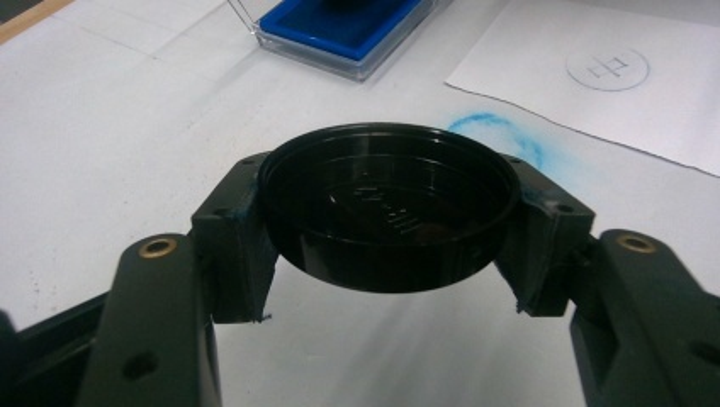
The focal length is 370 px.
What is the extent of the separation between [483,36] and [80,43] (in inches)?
12.09

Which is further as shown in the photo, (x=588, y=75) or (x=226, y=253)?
(x=588, y=75)

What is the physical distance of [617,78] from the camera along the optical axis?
189mm

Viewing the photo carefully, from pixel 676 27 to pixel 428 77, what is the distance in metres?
0.139

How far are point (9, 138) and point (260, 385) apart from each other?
0.242 metres

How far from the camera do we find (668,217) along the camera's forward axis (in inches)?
5.71

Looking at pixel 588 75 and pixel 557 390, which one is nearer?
pixel 557 390

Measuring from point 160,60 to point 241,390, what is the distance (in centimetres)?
23.6

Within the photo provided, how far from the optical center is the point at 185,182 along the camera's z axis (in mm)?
192

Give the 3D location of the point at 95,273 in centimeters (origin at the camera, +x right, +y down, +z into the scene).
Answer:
(-12.2, 3.2, 16.9)

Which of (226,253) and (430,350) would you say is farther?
(430,350)

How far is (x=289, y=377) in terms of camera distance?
13.3 centimetres

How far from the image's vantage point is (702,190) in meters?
0.150

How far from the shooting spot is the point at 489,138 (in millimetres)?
180

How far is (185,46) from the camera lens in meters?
0.266

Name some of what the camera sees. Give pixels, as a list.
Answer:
- round black cap [389, 209]

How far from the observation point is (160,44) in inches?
10.76

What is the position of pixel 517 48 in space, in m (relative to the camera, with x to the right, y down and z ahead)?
(0.091, -0.091, 0.213)
